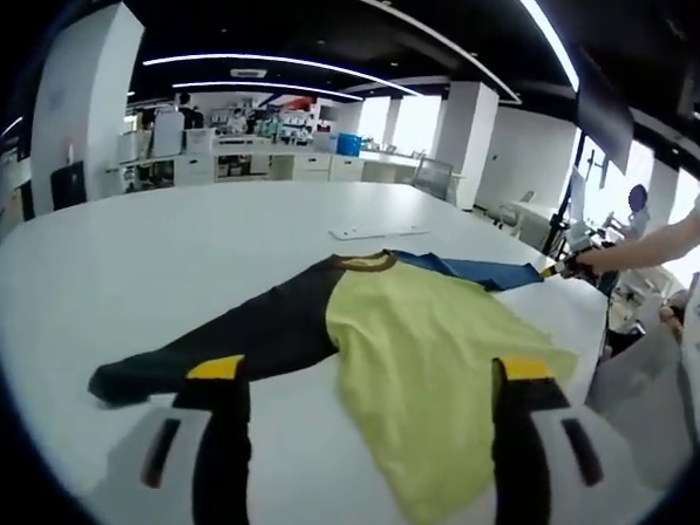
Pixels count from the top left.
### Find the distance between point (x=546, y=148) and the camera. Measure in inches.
132.4

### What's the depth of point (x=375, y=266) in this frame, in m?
0.466

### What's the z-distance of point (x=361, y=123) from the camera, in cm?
645.2

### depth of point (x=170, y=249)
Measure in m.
0.408

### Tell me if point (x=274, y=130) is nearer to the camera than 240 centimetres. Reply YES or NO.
NO

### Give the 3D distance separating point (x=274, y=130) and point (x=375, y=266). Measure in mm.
5922

